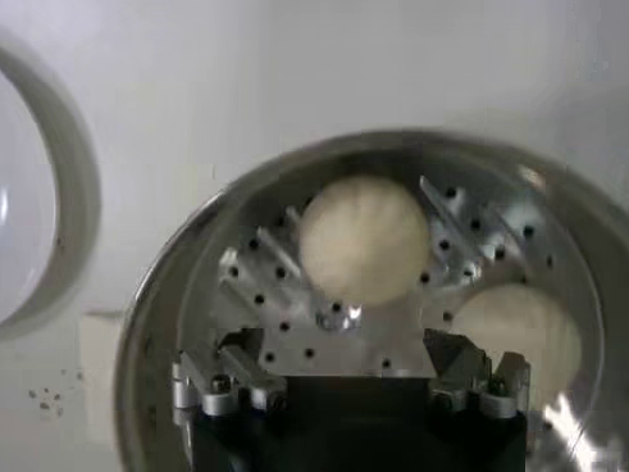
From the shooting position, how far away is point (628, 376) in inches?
9.59

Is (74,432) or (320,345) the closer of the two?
(320,345)

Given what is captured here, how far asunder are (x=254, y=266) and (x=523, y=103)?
292 millimetres

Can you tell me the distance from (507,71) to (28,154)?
454mm

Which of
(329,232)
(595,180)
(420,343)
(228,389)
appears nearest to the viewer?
(228,389)

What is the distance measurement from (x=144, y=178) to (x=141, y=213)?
0.115 ft

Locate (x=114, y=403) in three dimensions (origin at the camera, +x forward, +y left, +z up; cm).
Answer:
(21.4, 10.1, -8.5)

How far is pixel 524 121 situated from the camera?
0.384 m

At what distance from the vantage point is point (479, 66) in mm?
378

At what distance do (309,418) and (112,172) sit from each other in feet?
1.189

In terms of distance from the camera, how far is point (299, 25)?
1.253ft

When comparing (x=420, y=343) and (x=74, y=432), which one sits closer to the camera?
(x=420, y=343)

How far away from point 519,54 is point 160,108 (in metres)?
0.337

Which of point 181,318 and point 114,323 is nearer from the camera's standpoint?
point 114,323

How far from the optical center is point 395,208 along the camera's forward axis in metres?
0.226

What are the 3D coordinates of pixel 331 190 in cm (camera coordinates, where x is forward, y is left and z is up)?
(24.1, -1.0, 2.6)

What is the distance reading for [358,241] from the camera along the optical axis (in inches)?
8.60

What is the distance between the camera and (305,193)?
262 millimetres

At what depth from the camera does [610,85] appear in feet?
1.227

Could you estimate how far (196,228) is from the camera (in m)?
0.198

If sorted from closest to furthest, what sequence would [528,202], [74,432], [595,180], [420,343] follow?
[528,202] < [420,343] < [595,180] < [74,432]

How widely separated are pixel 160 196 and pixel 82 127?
9.9 cm

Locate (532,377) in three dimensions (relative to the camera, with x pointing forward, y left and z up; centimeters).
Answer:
(23.0, -12.2, -7.9)
